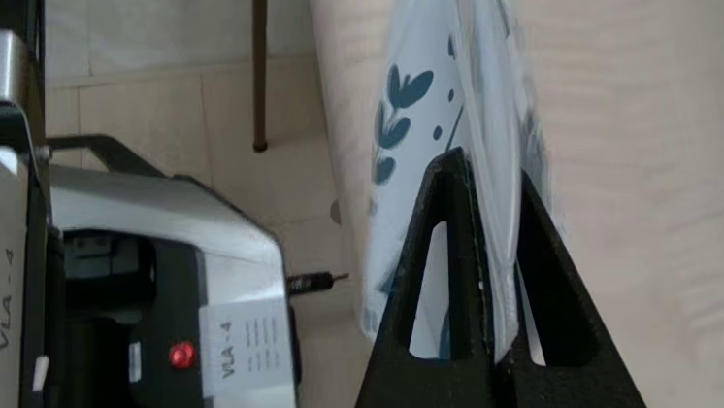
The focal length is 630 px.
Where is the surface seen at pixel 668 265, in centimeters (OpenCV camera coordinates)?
(13.5, 2.7, 26.5)

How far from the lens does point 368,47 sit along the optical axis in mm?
296

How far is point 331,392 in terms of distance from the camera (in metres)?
0.977

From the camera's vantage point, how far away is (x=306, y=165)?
3.675ft

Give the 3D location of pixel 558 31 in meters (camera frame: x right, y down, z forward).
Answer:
(0.097, -0.085, 0.299)

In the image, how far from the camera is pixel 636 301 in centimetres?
25.8

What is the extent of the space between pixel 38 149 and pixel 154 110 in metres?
0.717

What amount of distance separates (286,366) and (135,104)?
63.2cm

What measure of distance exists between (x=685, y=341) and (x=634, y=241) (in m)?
0.047

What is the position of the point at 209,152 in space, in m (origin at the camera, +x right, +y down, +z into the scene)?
(-0.262, -0.091, 1.125)

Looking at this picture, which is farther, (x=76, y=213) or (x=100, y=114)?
(x=100, y=114)

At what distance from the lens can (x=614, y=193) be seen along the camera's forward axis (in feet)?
0.895

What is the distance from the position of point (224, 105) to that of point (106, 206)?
410 millimetres

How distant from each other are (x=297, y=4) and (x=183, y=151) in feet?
1.213

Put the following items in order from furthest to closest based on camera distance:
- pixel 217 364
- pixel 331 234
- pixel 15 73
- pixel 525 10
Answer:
pixel 331 234
pixel 217 364
pixel 15 73
pixel 525 10

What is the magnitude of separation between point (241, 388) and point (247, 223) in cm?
19.4

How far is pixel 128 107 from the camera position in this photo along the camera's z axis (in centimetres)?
115.1

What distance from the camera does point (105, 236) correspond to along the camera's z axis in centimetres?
80.0

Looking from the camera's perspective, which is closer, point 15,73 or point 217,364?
point 15,73

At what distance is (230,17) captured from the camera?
1.221m

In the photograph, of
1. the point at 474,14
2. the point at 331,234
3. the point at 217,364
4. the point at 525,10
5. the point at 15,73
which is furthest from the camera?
the point at 331,234

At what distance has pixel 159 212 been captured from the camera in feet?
2.613

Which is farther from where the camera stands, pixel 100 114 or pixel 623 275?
pixel 100 114
